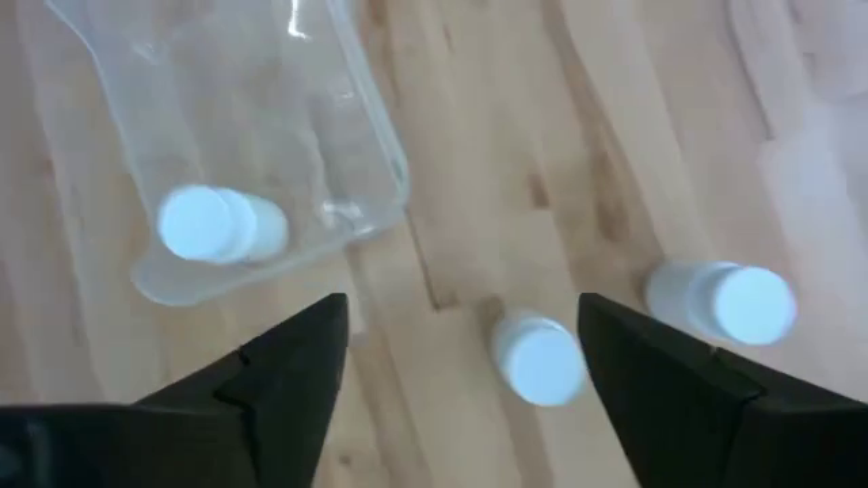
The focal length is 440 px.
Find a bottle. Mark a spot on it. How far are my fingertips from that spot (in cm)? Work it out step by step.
Where the fingertips would meet: at (475, 320), depth ≈ 10.9 cm
Bottle: at (719, 298), depth ≈ 19.8 cm
Ahead = object depth - fingertip depth = 19.8 - 10.9 = 8.9 cm
Right of the fingertips ≈ 11.9 cm
Down from the fingertips ≈ 0.6 cm
Straight-line distance = sqrt(ahead^2 + right^2 + down^2) = sqrt(8.9^2 + 11.9^2 + 0.6^2) = 14.9 cm
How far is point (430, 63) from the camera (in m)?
0.28
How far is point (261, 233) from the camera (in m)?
0.23
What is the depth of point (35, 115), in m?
0.29
